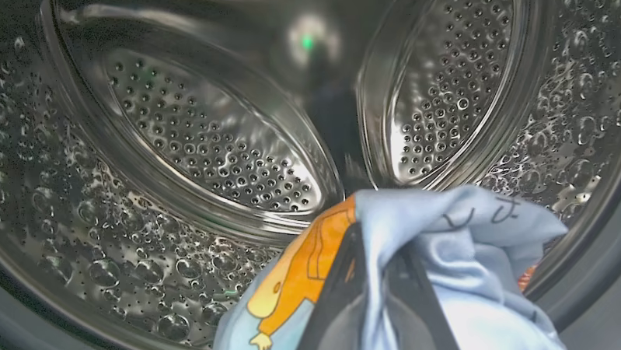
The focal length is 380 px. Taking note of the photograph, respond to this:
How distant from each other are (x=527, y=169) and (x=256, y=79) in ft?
0.93

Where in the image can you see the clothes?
[477, 294]

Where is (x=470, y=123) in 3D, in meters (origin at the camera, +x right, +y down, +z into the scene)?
(0.186, -0.061, 0.424)

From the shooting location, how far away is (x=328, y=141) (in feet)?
1.43

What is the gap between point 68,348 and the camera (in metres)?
0.19

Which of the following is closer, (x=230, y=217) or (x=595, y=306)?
(x=595, y=306)

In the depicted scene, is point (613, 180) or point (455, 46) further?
point (455, 46)

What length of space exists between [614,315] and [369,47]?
12.03 inches

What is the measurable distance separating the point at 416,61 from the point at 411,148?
0.327ft

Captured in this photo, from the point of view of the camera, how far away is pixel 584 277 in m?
0.18

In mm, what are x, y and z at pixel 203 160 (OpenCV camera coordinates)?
(-121, -17, 459)

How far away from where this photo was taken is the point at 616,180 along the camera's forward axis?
16.6cm

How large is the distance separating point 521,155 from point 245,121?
0.29m

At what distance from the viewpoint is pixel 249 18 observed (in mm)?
370

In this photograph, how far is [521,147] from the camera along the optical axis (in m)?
0.35

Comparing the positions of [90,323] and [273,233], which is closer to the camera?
[90,323]

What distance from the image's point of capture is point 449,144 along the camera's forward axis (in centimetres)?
43.5

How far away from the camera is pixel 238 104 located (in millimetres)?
426
